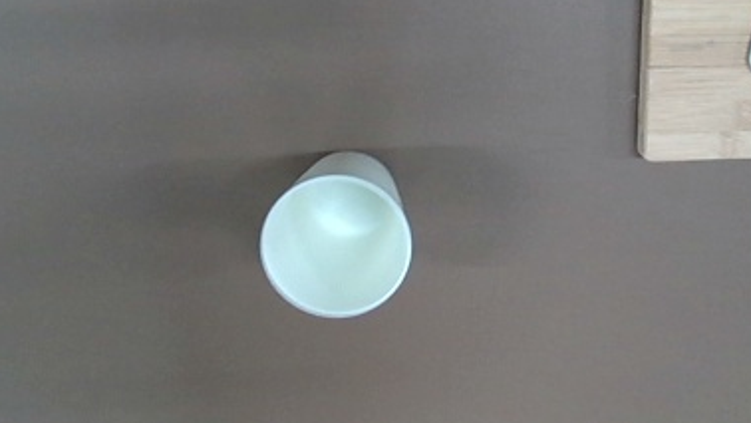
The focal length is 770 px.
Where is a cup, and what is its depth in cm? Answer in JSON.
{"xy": [338, 231], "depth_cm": 44.5}
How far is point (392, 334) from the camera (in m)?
0.493
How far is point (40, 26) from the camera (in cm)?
43.5
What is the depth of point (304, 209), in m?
0.433
